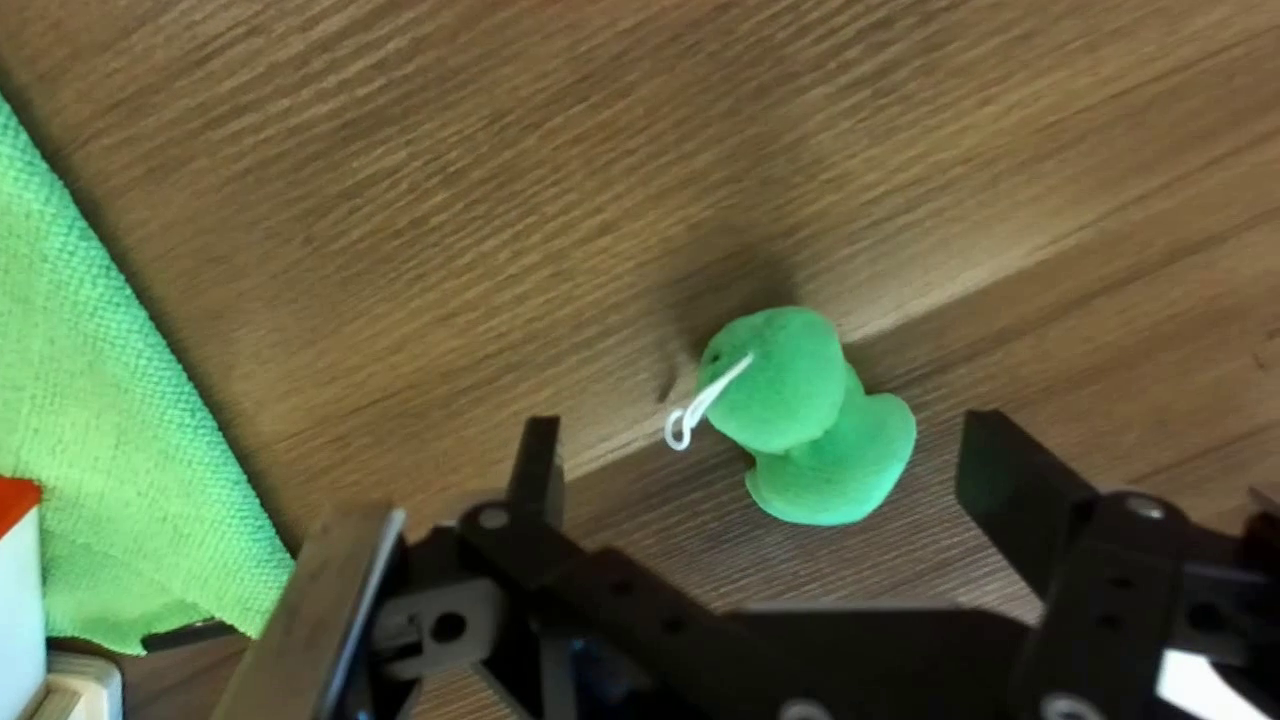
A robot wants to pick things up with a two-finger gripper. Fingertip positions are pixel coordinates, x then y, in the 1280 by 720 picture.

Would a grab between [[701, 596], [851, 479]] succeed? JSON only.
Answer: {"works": false, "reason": "finger_hits_object"}

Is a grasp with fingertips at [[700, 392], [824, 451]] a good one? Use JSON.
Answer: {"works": false, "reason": "too_narrow"}

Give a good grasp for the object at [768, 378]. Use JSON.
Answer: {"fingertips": [[692, 500], [892, 299]]}

